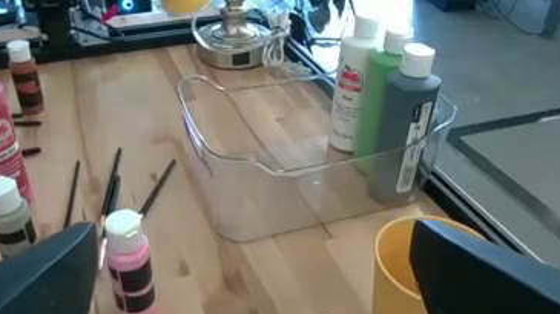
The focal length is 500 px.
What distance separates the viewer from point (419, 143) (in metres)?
0.497

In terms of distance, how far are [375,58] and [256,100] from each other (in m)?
0.246

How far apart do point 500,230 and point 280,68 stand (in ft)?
1.385

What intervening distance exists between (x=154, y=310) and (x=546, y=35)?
136.98 inches

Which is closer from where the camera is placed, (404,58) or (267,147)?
(404,58)

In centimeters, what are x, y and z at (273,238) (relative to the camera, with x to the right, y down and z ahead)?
(-0.7, 8.0, 49.2)

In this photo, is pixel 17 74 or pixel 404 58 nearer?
pixel 404 58

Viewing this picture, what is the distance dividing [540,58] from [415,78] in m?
2.893

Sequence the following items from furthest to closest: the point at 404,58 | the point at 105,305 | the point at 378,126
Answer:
the point at 378,126 → the point at 404,58 → the point at 105,305

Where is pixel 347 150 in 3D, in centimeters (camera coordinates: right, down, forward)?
(7.9, -0.7, 61.4)

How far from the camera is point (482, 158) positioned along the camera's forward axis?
213.0 centimetres

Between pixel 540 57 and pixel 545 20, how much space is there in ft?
1.367

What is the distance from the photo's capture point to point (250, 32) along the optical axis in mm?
815

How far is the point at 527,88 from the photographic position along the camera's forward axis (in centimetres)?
267.8

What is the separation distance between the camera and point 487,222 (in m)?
0.511

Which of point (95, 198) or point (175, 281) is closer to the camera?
point (175, 281)

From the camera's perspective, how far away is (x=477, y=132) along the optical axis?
229.9cm

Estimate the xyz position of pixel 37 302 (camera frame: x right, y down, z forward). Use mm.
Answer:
(-38, 23, 73)

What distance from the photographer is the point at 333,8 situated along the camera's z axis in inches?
115.08

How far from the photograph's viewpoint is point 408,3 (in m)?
3.717

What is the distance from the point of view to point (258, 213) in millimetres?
481

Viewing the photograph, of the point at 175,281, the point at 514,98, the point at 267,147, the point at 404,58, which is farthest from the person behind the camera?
the point at 514,98

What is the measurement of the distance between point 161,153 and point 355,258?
0.265 m
